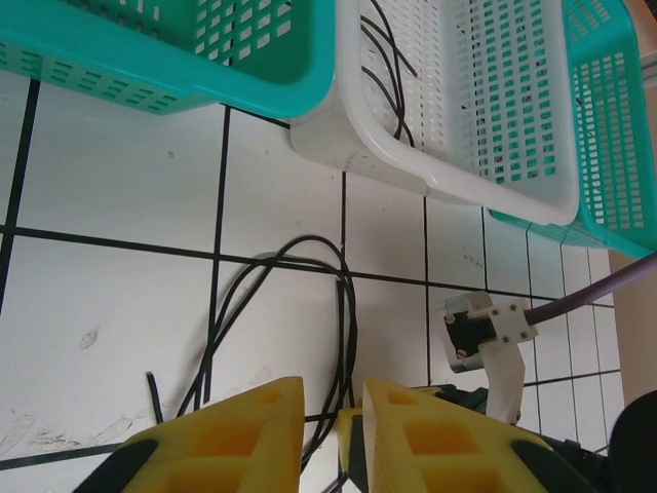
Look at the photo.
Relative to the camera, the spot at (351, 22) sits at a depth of 18.7cm.
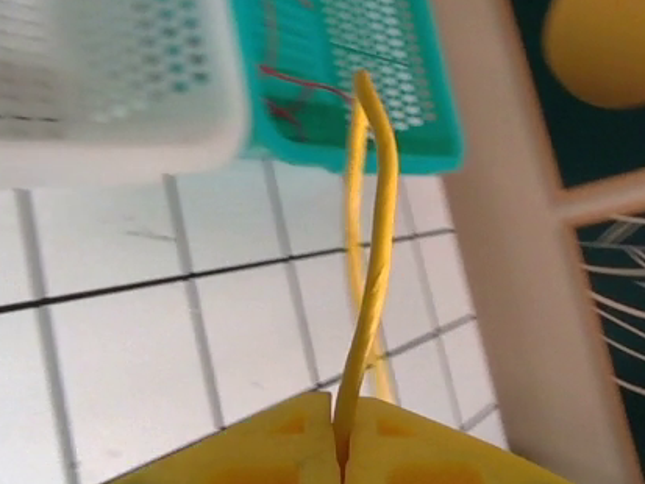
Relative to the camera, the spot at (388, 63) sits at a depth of 54.6cm.
